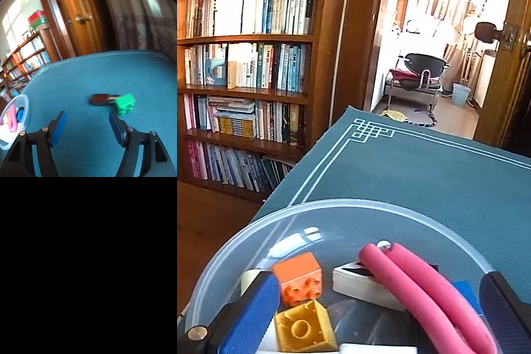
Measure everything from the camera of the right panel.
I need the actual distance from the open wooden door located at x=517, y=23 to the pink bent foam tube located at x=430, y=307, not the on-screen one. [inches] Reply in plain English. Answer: The pink bent foam tube located at x=430, y=307 lies at a distance from the open wooden door located at x=517, y=23 of about 20.8 inches.
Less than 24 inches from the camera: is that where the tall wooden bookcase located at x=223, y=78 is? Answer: No.
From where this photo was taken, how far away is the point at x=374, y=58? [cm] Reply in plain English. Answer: The range from the camera to the point at x=374, y=58 is 125.8 centimetres.
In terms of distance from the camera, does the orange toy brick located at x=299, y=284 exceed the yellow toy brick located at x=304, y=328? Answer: Yes.
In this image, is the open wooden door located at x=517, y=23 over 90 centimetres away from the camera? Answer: No.
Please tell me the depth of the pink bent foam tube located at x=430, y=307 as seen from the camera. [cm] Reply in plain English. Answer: The pink bent foam tube located at x=430, y=307 lies at roughly 15.1 centimetres from the camera.
